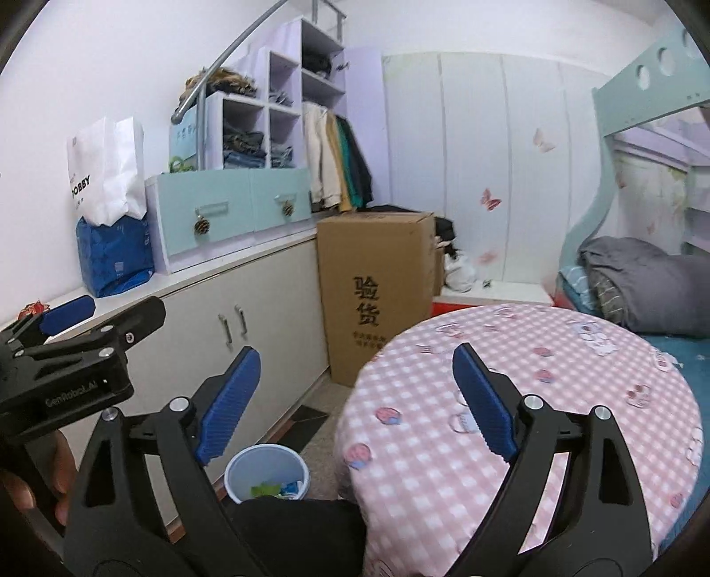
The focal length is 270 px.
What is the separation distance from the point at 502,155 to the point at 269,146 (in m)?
1.27

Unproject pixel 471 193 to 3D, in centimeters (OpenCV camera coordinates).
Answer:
(67.7, -47.3, 148.3)

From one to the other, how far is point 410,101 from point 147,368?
1.82 meters

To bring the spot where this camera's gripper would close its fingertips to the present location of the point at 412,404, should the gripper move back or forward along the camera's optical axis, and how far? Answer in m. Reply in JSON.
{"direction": "forward", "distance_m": 0.169}

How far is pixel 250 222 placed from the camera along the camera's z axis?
3.105ft

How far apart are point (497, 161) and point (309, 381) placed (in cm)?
157.8

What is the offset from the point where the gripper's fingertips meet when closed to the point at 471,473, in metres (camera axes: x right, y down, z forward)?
(0.107, 0.153, 0.061)

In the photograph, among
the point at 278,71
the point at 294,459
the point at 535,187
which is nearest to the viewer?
the point at 294,459

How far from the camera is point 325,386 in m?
1.33

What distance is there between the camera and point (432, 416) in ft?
0.90

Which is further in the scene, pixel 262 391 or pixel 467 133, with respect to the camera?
pixel 467 133

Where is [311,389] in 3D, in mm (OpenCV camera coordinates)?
(-226, 576, 1268)

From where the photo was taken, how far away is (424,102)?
55.52 inches

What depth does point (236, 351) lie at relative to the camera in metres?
0.80

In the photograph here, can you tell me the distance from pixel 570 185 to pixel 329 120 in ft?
4.69

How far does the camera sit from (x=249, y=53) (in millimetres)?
929

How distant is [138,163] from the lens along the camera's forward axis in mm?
556

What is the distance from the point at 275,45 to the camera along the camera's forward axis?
3.434 feet

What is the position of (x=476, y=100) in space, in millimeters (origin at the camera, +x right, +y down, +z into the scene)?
(713, -1026, 1281)

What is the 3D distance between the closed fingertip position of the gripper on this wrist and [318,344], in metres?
1.20

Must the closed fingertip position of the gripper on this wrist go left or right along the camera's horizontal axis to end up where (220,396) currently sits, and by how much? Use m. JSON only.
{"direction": "left", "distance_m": 0.046}

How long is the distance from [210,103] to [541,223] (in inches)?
69.08

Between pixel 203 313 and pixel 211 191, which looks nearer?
pixel 203 313

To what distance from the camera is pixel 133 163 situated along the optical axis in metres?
0.53

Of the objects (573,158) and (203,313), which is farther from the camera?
(573,158)

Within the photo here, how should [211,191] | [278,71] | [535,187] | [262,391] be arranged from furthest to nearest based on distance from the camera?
[535,187]
[278,71]
[262,391]
[211,191]

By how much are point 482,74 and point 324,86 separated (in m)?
0.97
